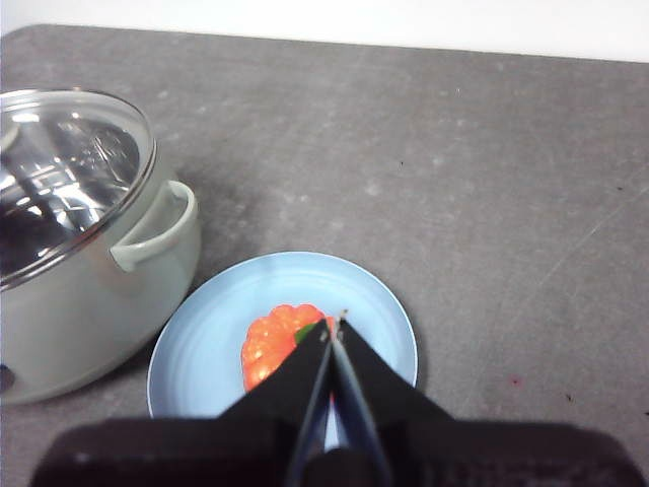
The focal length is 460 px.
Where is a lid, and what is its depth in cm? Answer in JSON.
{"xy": [77, 147], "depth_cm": 41.7}
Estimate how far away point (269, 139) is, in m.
0.574
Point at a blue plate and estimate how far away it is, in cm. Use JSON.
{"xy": [195, 369], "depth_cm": 36.5}
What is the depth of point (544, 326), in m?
0.373
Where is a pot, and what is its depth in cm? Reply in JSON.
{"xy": [99, 232], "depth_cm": 29.1}
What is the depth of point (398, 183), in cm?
50.3
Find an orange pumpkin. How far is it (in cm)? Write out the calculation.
Location: (269, 344)
Edge pixels: (242, 369), (303, 304)
Size in pixels = √((303 - 242)² + (369 - 304)²) = 89 px
Real size ≈ 6.1 cm
Depth = focal length · real size / size in pixels = 460 · 6.1 / 89 = 31.5 cm
